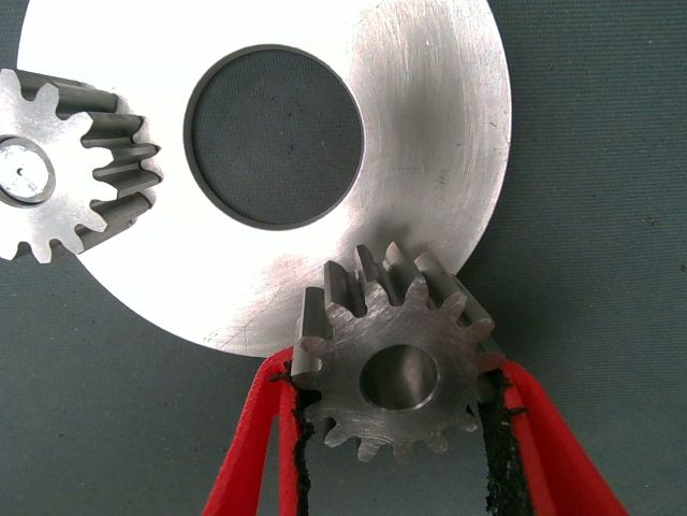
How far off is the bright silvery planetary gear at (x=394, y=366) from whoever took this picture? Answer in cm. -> Close to 8.5 centimetres.
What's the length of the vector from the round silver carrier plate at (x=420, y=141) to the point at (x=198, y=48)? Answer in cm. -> Looks like 6.7 centimetres.
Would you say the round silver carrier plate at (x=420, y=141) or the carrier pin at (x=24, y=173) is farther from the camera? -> The round silver carrier plate is more distant.
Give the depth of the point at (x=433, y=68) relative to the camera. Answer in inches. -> The camera is 4.6 inches from the point at (x=433, y=68).
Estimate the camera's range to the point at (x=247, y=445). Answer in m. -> The depth is 0.069 metres.
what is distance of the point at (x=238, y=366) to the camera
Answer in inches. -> 5.7 inches or so.
